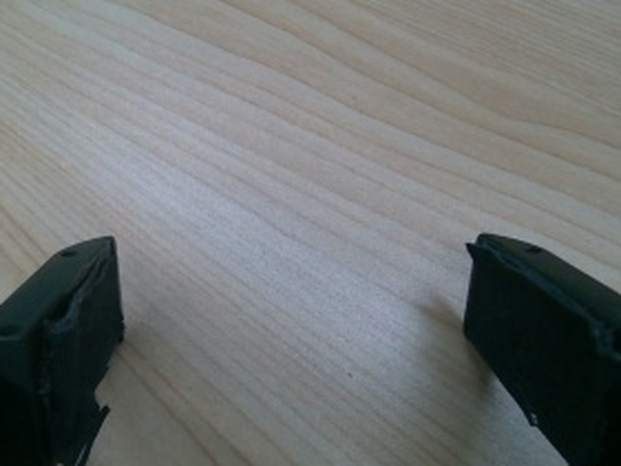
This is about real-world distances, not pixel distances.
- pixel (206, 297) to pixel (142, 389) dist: 2.3 cm
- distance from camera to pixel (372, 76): 13.9 cm
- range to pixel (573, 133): 13.5 cm
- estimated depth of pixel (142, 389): 9.1 cm
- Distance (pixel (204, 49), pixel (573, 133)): 10.4 cm
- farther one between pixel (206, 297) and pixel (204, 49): Pixel (204, 49)
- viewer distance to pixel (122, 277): 10.2 cm
